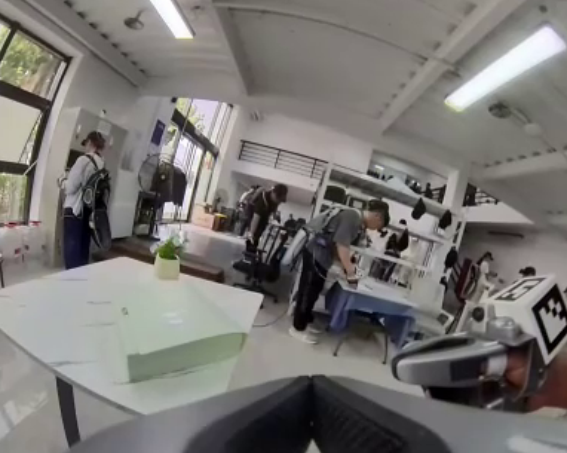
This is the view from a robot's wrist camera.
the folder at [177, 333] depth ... 0.39 m
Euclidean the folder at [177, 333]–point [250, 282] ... 2.64 m
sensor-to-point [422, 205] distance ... 2.44 m
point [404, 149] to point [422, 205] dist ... 1.04 m
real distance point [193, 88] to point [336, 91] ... 2.11 m
